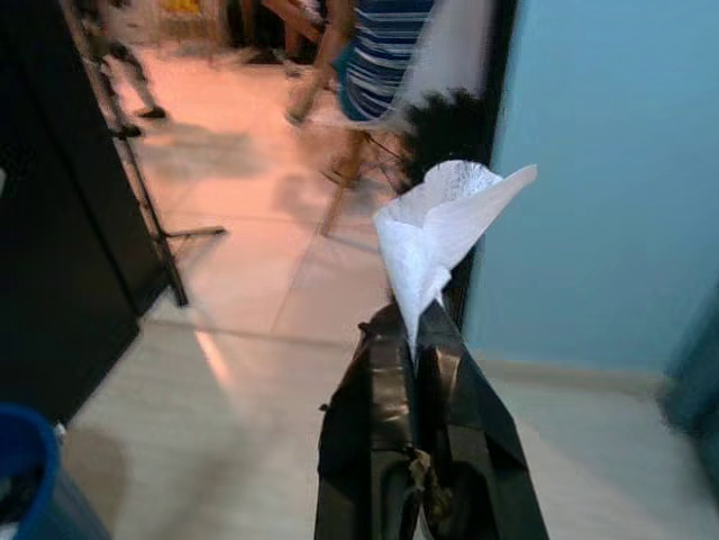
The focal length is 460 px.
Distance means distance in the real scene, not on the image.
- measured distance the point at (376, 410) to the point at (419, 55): 93.8cm
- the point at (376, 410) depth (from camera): 6.3cm
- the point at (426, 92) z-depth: 94.5cm
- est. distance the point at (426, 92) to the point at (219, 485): 86.4cm
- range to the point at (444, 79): 93.6cm
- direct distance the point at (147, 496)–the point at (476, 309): 69.9cm
